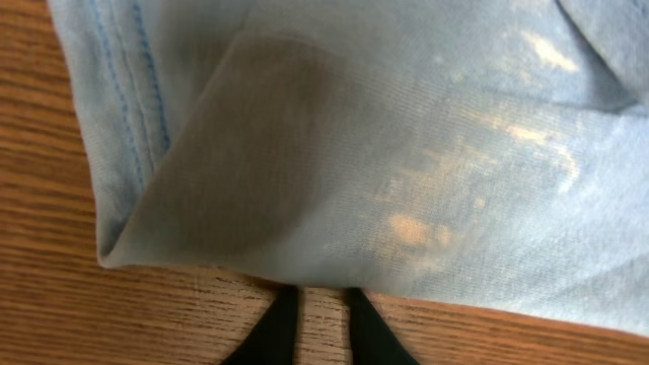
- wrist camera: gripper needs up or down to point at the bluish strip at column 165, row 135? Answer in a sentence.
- In the camera picture, the jaws need to travel toward the bluish strip at column 165, row 135 by going up.
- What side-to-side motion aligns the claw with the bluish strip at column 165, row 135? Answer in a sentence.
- For the fingers to line up with the bluish strip at column 165, row 135, the hand should shift 4.0 centimeters left.
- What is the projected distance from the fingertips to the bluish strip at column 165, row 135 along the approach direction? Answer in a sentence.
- The along-axis distance from the fingertips to the bluish strip at column 165, row 135 works out to 1.1 centimeters.
